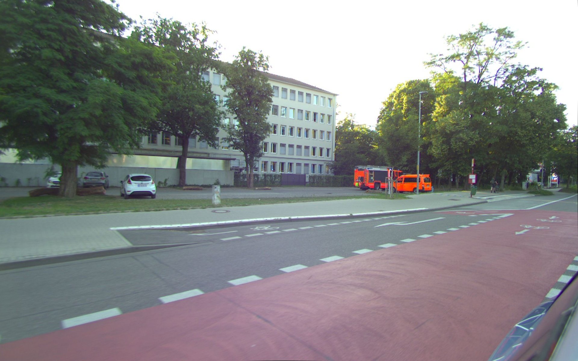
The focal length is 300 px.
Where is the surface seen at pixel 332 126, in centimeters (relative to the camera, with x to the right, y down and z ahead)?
(945, -964, 5949)

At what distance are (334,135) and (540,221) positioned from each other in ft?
162

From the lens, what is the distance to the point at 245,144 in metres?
36.6

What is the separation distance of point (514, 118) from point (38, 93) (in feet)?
150

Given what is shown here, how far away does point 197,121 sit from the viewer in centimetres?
3126

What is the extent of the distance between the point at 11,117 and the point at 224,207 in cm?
1082

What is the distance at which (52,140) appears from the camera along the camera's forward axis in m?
17.1

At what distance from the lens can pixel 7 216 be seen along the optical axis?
28.8 feet

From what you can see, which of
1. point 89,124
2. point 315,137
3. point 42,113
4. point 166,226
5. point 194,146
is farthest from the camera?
point 315,137

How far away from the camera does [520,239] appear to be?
7.68 metres

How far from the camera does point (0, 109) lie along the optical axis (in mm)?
14212

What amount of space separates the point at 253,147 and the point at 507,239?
97.0ft

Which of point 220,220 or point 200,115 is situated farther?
point 200,115

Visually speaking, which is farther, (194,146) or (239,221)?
(194,146)

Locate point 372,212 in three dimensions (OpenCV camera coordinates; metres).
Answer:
(3.91, 1.53, 13.44)

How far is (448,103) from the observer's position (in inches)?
1531

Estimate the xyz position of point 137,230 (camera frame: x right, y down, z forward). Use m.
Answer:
(-3.94, 1.38, 7.96)

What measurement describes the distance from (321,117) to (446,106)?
23936 mm

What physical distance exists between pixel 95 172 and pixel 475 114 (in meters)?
45.3

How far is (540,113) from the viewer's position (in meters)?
34.8

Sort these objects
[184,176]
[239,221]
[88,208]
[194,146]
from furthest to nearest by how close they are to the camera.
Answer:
[194,146] → [184,176] → [88,208] → [239,221]

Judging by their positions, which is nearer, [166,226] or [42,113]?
[166,226]

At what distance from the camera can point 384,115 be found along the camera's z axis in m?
21.0
